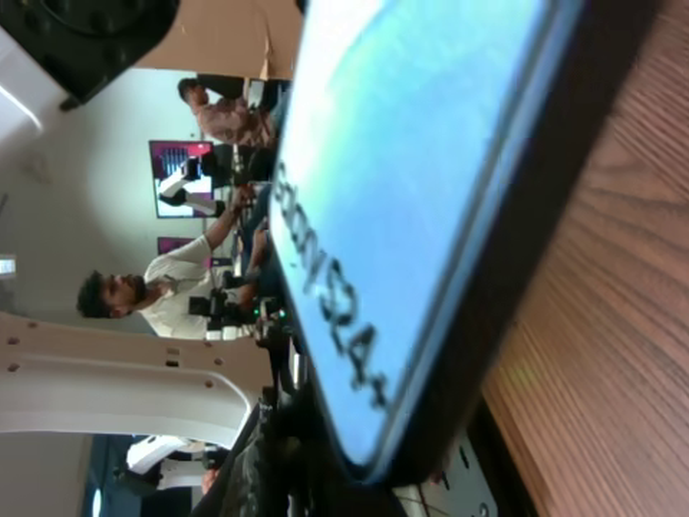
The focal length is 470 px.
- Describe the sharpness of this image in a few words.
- Soft and somewhat blurry
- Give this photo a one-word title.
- Workshop
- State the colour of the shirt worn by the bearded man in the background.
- His shirt is white.
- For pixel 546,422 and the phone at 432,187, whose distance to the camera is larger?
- Looks like pixel 546,422.
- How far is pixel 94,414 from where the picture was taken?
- Roughly 0.270 m from the viewpoint.
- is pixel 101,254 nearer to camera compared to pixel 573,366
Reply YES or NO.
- NO
